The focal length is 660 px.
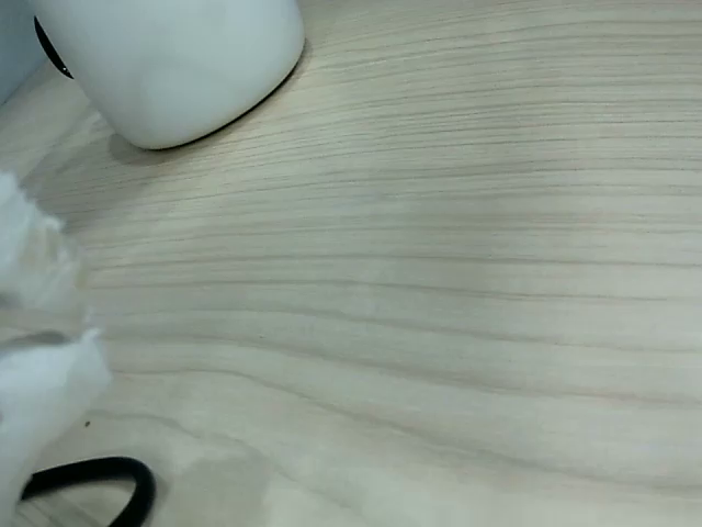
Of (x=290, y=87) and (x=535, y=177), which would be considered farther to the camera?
(x=290, y=87)

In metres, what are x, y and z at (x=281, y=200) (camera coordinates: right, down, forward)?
(-0.016, -0.012, 0.101)

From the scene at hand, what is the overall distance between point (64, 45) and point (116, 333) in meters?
0.057

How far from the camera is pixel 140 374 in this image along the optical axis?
0.086 m

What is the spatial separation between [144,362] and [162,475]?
0.021 metres

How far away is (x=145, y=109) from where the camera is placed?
0.115m

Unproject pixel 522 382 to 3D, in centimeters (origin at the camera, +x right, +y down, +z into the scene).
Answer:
(1.4, 1.0, 6.3)

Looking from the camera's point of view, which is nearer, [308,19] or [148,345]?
[148,345]

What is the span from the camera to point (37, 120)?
205mm

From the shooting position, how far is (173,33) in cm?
10.2

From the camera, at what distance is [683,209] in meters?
0.069

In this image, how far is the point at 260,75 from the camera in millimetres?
119

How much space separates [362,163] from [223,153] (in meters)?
0.035

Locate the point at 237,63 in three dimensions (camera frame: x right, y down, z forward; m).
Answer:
(-0.027, -0.040, 0.114)

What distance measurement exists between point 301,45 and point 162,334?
0.070 m

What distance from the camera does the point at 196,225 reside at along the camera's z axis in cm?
10.6

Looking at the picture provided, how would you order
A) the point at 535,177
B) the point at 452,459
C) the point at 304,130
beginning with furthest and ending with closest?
the point at 304,130 → the point at 535,177 → the point at 452,459

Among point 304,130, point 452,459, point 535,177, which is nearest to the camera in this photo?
point 452,459

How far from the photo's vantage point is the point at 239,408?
7.5 cm

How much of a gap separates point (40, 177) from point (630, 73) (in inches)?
6.19

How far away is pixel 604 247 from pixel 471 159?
2.7cm

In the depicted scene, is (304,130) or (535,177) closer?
(535,177)

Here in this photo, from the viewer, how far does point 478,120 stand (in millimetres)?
95
